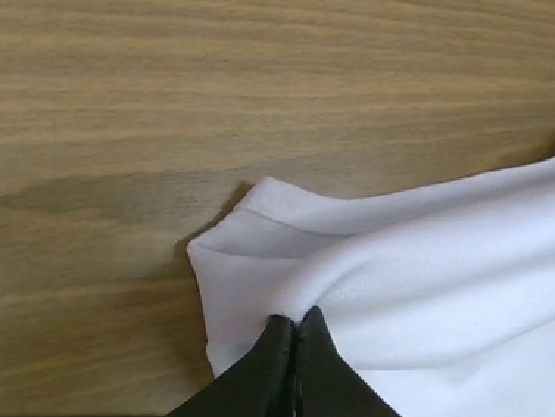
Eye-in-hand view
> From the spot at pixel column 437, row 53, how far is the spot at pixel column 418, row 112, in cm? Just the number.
2.9
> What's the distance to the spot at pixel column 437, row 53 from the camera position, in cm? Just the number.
24.9
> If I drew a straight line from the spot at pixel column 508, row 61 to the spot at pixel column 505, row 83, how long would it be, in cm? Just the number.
1.1
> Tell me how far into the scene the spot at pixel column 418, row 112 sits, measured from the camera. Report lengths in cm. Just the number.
24.3
